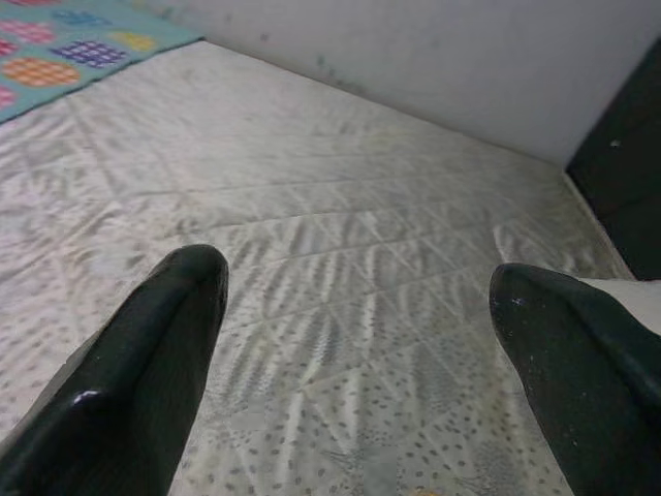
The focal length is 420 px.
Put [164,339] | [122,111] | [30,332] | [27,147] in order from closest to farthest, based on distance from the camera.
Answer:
[164,339] < [30,332] < [27,147] < [122,111]

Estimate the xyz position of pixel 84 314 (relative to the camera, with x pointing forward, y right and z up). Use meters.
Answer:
(0.465, -0.278, -0.075)

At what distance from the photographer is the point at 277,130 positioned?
960mm

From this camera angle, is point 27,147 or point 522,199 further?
point 522,199

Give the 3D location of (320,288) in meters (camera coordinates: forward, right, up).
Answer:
(0.602, -0.020, -0.060)

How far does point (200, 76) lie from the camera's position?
3.532 feet

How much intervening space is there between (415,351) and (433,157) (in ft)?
2.21

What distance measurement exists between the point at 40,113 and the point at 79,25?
1.613ft

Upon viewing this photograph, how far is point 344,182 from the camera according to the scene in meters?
0.86

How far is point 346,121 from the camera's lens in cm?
112.1

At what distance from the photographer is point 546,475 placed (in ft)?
1.59

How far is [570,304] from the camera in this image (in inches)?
2.96

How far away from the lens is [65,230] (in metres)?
0.55

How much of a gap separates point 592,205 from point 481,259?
0.55m

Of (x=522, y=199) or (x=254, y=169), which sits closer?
(x=254, y=169)

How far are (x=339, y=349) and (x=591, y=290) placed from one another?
46.7cm

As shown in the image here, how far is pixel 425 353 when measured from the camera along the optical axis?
22.34 inches

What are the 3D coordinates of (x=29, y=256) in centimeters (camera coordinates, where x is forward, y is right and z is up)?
(50.6, -36.8, -1.2)

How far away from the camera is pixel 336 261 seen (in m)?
0.66

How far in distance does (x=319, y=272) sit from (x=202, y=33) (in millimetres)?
1061

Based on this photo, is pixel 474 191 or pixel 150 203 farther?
pixel 474 191

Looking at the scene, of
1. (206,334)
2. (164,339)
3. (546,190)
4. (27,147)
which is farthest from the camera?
(546,190)

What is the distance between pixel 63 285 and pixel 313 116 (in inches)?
29.81
